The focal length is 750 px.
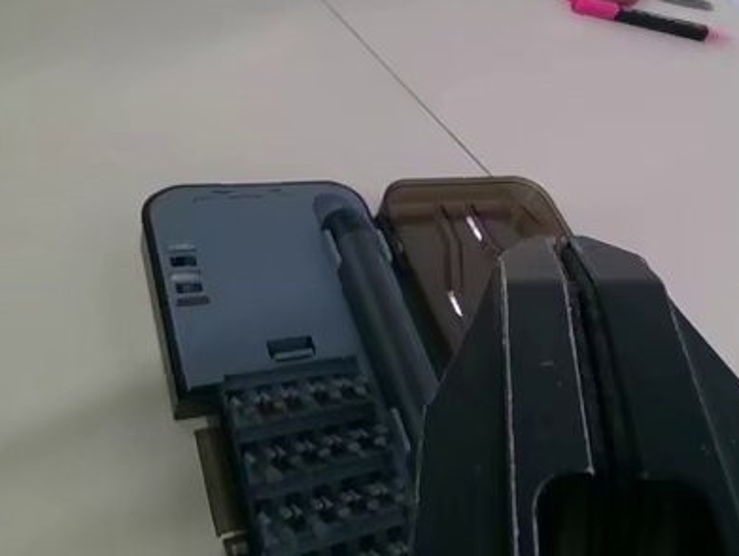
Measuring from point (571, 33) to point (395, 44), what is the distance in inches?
5.65

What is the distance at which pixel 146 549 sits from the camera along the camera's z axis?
20.1 centimetres

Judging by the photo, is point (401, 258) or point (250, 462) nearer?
point (250, 462)

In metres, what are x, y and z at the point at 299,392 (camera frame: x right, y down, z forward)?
(-0.020, 0.033, 0.224)

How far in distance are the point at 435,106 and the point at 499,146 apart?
38 millimetres

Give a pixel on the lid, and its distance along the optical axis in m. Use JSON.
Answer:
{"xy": [464, 214], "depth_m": 0.311}

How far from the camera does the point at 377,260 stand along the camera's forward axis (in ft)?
0.850

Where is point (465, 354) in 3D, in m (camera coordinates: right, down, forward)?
(0.009, 0.007, 0.072)

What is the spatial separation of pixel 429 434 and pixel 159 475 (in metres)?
0.166

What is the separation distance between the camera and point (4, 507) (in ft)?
0.654

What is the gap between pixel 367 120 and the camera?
1.137 ft

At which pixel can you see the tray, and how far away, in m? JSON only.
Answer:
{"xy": [265, 282], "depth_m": 0.248}

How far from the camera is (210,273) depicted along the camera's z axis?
24.4 centimetres

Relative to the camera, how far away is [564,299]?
7.3 centimetres

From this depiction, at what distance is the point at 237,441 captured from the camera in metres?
0.210

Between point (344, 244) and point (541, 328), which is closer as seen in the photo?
point (541, 328)

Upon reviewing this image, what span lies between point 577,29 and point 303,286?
1.064 ft

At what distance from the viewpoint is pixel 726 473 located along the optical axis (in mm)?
58

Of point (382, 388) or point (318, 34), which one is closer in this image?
point (382, 388)
